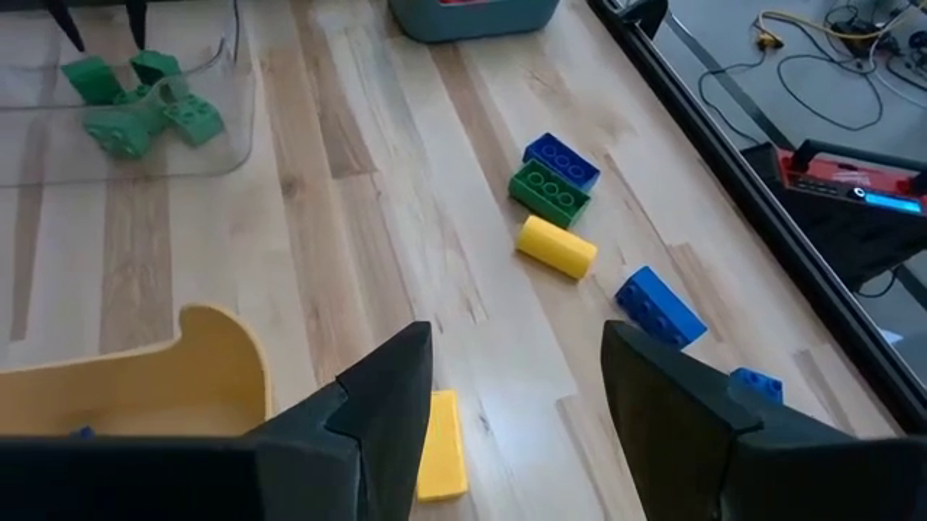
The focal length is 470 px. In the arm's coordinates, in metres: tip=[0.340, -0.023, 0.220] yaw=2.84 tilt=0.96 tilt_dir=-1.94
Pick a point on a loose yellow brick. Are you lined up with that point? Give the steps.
Loose yellow brick: at (441, 443)
Where the gripper would land, going straight down: (456, 484)
Offset right in the image ≈ -0.009 m
Offset up in the image ≈ 0.022 m
Image right, in the arm's axes = (cos(yaw), sin(yaw)) = (cos(2.84), sin(2.84)) = (-0.955, 0.297)
Image up, in the arm's axes = (-sin(yaw), cos(yaw)) = (-0.297, -0.955)
Move = offset right · image right + offset up · image up = -0.009 · (-0.955, 0.297) + 0.022 · (-0.297, -0.955) = (0.002, -0.024) m
New position = tip + move = (0.340, -0.023) + (0.002, -0.024) = (0.342, -0.047) m
Length of the move = √(0.002² + (-0.024)²) = 0.024 m
Lined up (within 0.02 m)? 0.024 ≥ 0.02, so no
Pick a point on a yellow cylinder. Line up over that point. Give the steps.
Yellow cylinder: at (558, 248)
Where the gripper would land, going straight down: (456, 484)
Offset right in the image ≈ 0.077 m
Offset up in the image ≈ 0.172 m
Image right, in the arm's axes = (cos(yaw), sin(yaw)) = (cos(2.84), sin(2.84)) = (-0.955, 0.297)
Image up, in the arm's axes = (-sin(yaw), cos(yaw)) = (-0.297, -0.955)
Move = offset right · image right + offset up · image up = 0.077 · (-0.955, 0.297) + 0.172 · (-0.297, -0.955) = (-0.125, -0.141) m
New position = tip + move = (0.340, -0.023) + (-0.125, -0.141) = (0.215, -0.164) m
Length of the move = √((-0.125)² + (-0.141)²) = 0.188 m
Lined up before moving (within 0.02 m)? 0.188 ≥ 0.02, so no
